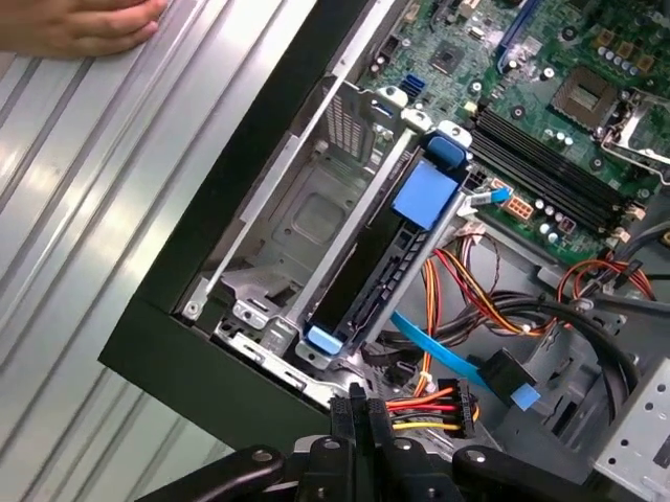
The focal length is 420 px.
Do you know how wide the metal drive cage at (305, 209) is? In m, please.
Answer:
0.09 metres.
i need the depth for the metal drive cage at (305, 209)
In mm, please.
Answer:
349 millimetres.
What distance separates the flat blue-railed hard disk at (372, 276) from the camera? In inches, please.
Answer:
8 inches.
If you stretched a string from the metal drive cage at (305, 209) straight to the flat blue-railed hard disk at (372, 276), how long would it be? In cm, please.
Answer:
16 centimetres.
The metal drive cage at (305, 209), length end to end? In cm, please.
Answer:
14 centimetres.
